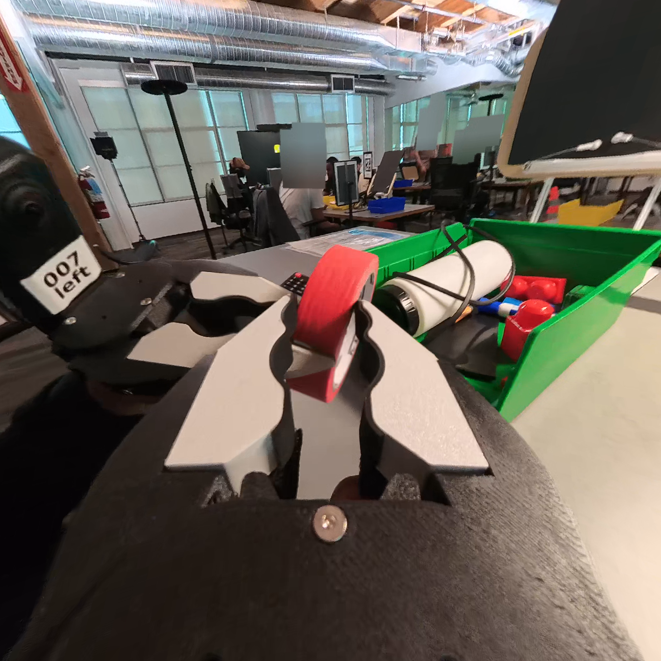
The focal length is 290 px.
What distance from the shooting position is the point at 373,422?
74 millimetres

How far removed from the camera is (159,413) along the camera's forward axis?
0.244ft

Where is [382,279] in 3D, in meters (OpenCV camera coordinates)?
(0.066, -0.065, 0.360)

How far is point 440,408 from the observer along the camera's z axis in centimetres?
7.8

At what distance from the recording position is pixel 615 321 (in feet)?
1.077

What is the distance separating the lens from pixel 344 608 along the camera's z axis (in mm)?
43

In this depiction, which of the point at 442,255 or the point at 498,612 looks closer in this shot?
the point at 498,612

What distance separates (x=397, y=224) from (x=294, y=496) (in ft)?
9.218

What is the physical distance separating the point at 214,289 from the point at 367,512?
0.154 meters

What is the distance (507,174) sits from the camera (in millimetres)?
547

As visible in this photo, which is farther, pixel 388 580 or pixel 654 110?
pixel 654 110

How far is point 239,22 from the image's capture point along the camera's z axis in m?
3.494

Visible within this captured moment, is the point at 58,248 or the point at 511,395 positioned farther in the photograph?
the point at 511,395

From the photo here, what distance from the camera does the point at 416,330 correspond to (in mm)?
311

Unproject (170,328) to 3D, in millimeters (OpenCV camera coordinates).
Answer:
(-87, -2, 156)

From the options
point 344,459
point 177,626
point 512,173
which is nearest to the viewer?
point 177,626

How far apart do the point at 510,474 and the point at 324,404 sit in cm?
21.3

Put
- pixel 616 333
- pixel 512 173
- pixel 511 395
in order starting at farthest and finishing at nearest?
pixel 512 173, pixel 616 333, pixel 511 395

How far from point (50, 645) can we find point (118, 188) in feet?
20.940

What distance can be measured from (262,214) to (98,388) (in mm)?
1860

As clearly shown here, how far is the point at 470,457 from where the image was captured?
0.221ft

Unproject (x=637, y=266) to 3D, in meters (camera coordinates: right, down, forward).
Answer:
(0.250, -0.053, 0.232)

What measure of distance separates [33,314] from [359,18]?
21.577ft
